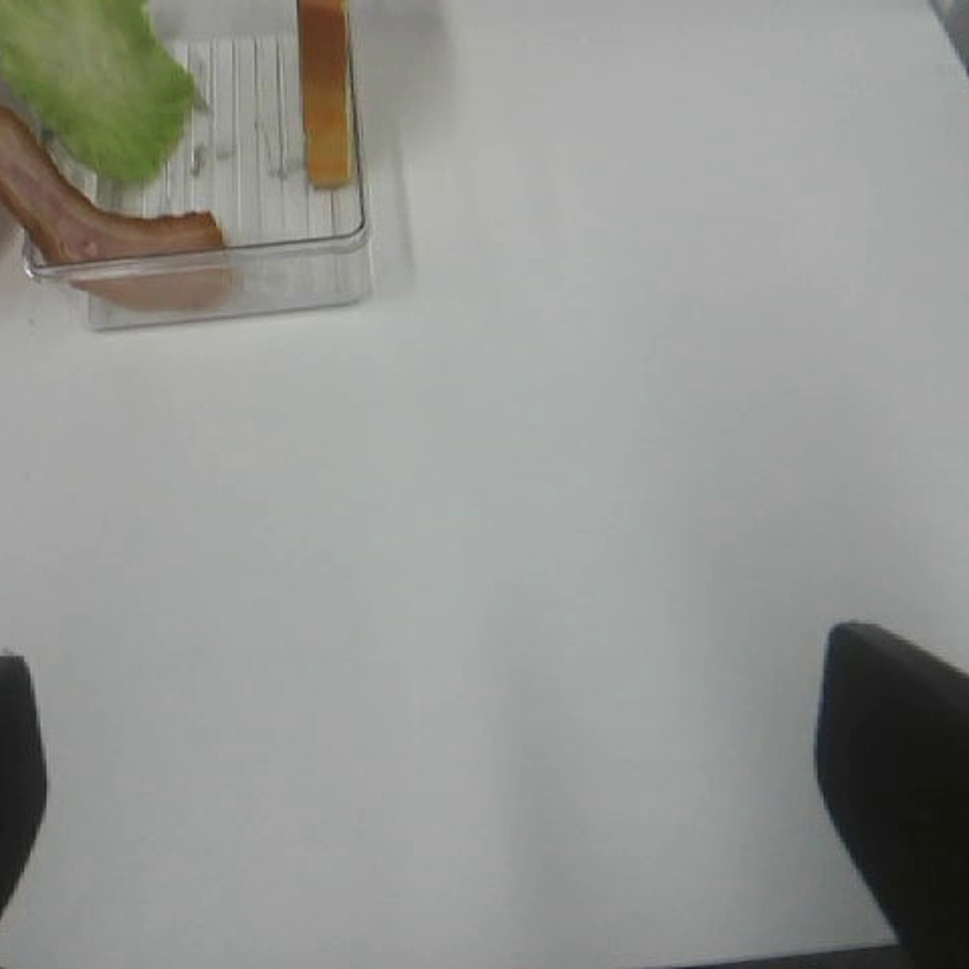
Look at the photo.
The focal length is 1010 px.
Input: is the lettuce seen at <83, 61> on the gripper's right side
(Y/N)
Output: N
Input: how far is the lettuce seen at <83, 61> in front of gripper along the direction its pointing
In cm, please. Just the number.
Output: 35.6
